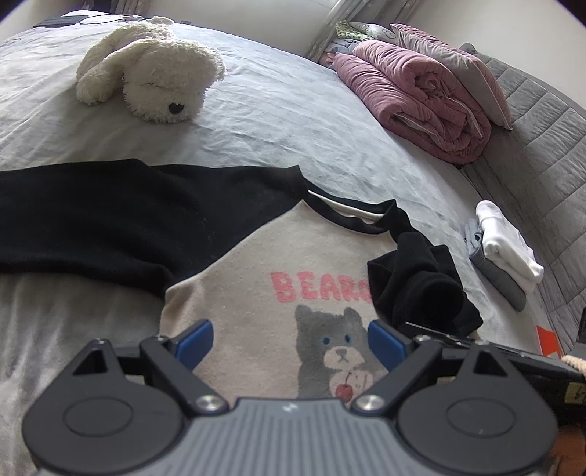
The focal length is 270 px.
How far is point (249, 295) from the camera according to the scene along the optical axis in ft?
0.646

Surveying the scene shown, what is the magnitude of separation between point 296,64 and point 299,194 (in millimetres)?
895

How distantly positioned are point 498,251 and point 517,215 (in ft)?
1.669

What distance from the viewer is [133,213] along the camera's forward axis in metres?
0.194

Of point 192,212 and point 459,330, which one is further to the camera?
point 459,330

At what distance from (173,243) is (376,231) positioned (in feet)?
0.768

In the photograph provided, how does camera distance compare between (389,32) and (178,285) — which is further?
(389,32)

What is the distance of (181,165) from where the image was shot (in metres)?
0.256

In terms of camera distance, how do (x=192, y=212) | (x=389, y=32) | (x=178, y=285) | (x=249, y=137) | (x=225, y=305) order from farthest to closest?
(x=389, y=32) → (x=249, y=137) → (x=192, y=212) → (x=225, y=305) → (x=178, y=285)

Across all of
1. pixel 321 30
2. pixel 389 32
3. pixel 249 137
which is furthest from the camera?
pixel 321 30

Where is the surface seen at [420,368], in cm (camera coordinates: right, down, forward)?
(4.1, 4.0, 7.3)

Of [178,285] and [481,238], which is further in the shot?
[481,238]

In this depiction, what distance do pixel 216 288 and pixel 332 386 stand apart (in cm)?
10.9

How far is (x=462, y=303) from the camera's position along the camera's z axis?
22.0 centimetres

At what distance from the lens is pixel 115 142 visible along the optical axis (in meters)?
0.243

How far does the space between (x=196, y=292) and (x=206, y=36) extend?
108.4 centimetres

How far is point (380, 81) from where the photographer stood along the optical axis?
82.3 centimetres

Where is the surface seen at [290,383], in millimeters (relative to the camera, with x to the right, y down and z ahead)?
(-1, 97, 166)

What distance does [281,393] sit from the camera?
158 millimetres

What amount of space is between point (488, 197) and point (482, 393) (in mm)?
1046

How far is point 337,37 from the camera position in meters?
1.659

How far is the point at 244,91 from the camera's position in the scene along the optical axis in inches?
19.24

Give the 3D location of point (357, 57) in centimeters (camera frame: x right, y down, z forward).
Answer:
(29.3, -83.1, 103.3)
